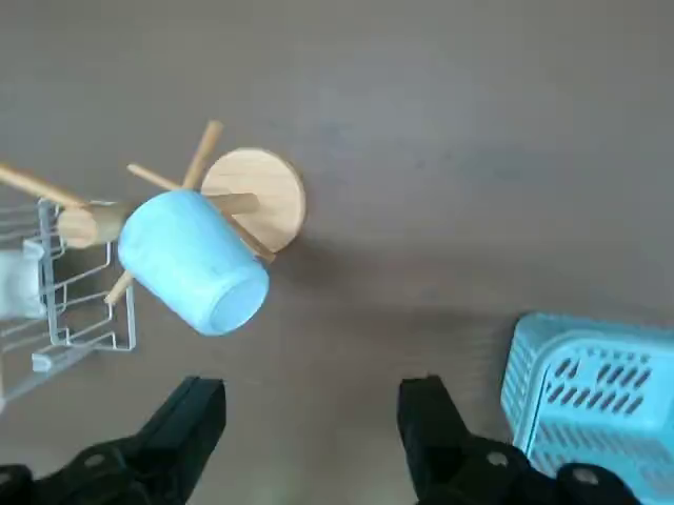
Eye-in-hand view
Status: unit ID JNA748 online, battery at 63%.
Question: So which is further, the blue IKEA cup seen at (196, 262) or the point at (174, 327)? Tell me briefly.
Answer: The point at (174, 327) is further away.

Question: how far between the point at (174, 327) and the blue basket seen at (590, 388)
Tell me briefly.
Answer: It's about 624mm.

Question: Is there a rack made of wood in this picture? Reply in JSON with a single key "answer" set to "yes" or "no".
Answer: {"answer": "yes"}

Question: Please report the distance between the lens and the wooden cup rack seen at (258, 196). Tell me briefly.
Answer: Approximately 563mm.

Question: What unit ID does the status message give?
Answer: The unit ID is JNA748.

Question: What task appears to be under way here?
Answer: It looks like a cup is being hung on, or taken off, a peg rack.

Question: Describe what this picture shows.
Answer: Seen from above, a light blue cup hangs on a wooden peg rack on a grey-brown surface, with a white wire rack on the left, a light blue plastic basket on the right and two black gripper fingers at the bottom.

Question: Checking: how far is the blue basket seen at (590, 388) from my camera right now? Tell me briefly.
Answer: Depth: 581mm.

